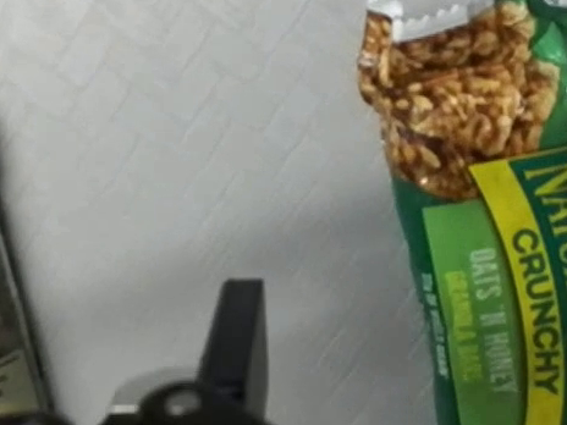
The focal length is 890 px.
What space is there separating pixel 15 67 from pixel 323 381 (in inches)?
4.07

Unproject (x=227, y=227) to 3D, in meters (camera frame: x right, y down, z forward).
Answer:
(-0.013, 0.004, 0.212)

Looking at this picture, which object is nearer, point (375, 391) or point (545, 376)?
point (545, 376)

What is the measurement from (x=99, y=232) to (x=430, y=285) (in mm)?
81

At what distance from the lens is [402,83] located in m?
0.180

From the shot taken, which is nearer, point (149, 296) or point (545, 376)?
point (545, 376)

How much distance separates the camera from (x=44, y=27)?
206 millimetres

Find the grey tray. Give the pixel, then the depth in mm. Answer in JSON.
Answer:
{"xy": [159, 86], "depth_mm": 206}

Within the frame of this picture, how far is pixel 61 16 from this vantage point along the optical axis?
0.674 ft

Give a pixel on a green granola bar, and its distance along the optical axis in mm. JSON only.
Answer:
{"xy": [488, 269], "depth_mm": 179}

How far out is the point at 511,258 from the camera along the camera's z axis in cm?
17.9

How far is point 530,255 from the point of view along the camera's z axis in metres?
0.178

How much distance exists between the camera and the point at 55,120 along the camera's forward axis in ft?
0.691

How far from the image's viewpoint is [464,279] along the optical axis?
0.591 ft

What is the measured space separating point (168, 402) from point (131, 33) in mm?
113

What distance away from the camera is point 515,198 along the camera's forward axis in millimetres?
176

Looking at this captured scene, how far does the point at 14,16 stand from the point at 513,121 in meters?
0.115

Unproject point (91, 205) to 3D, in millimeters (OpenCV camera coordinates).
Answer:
(-45, -2, 214)

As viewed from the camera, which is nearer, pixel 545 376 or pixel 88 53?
pixel 545 376
